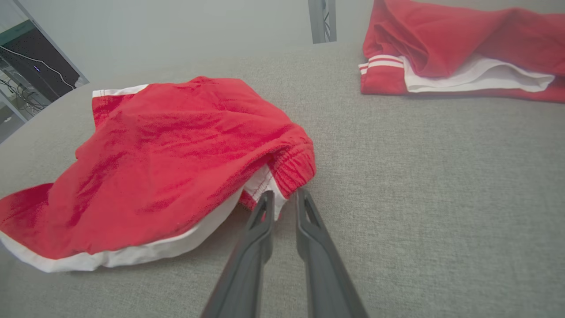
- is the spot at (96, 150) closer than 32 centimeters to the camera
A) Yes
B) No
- A)
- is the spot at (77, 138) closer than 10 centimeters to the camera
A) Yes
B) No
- B)
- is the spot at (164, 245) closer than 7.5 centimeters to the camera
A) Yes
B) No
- B)
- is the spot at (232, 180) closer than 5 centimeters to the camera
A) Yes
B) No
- B)
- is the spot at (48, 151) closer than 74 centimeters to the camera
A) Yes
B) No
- A)
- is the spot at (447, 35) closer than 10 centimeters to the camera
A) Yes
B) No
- B)
